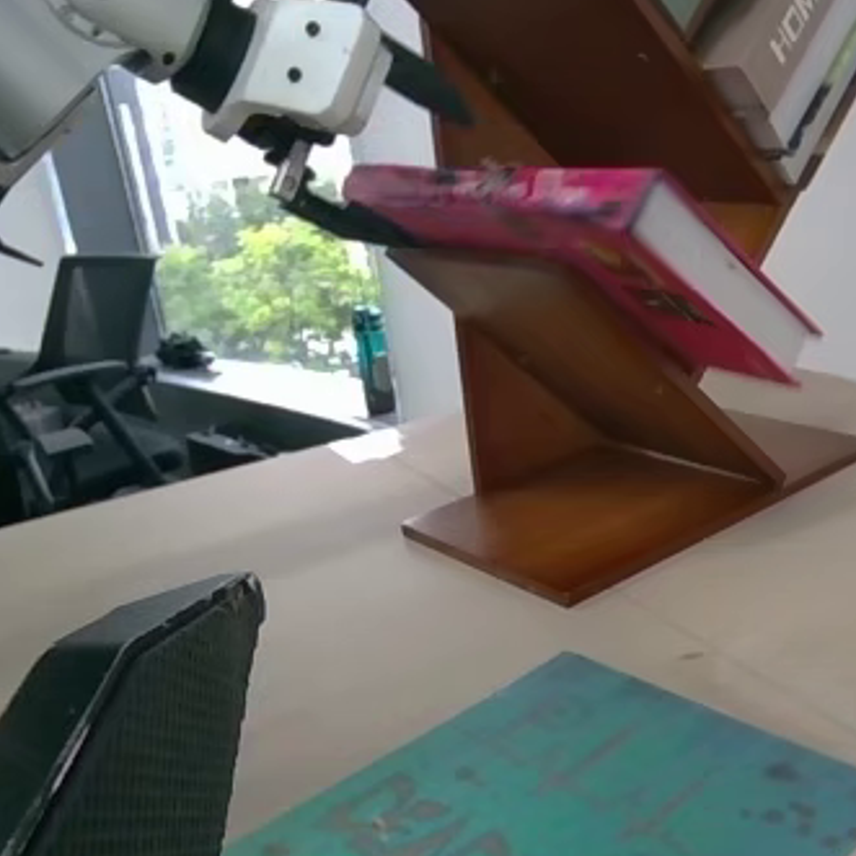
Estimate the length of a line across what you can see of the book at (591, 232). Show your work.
Real size ~ 20.1 cm
Edge pixels: (451, 169), (819, 335)
Size in pixels = sqrt((819 - 451)**2 + (335 - 169)**2) = 404 px
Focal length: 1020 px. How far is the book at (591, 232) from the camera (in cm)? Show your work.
Distance from the camera = focal length * real size / size in pixels = 1020 * 20.1 / 404 = 50.7 cm
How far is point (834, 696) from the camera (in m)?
0.417
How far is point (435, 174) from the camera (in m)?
0.495
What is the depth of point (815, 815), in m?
0.312
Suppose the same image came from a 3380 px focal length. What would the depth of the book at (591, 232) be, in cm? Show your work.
Distance from the camera = focal length * real size / size in pixels = 3380 * 20.1 / 404 = 168.2 cm
